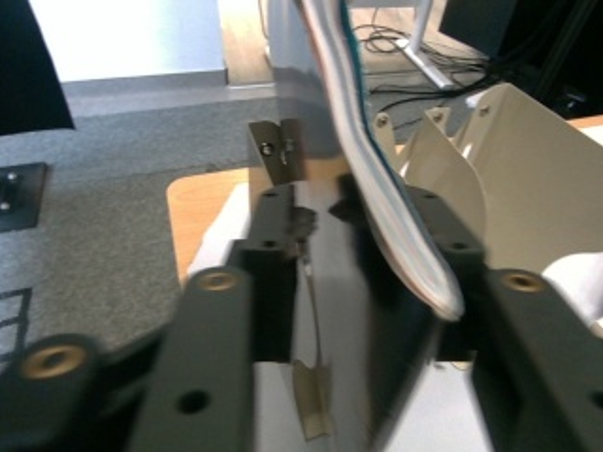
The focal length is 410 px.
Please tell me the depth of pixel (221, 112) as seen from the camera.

Roughly 171.6 centimeters.

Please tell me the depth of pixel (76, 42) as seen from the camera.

Roughly 154.2 centimeters.

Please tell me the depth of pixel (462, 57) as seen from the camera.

Roughly 224.0 centimeters.

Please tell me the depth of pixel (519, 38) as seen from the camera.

Roughly 185.4 centimeters.

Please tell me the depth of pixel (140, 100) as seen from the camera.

Roughly 171.3 centimeters.

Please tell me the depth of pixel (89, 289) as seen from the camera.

Roughly 111.4 centimeters.

